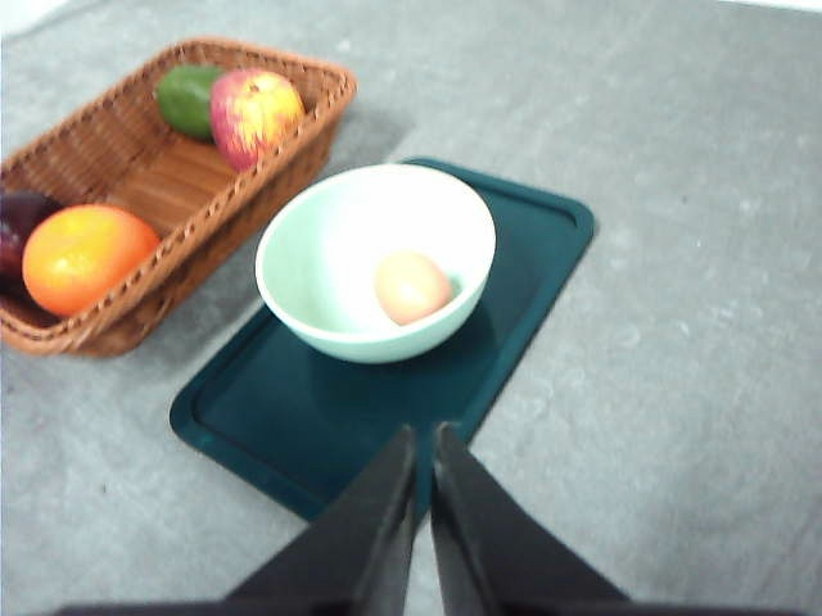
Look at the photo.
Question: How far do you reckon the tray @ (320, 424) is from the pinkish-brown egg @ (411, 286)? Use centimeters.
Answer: 9.4 centimeters.

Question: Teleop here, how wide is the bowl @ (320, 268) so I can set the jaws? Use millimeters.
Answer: 128 millimeters.

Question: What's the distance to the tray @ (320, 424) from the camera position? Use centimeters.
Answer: 32.4 centimeters.

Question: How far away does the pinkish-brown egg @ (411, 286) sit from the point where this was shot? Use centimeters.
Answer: 33.9 centimeters.

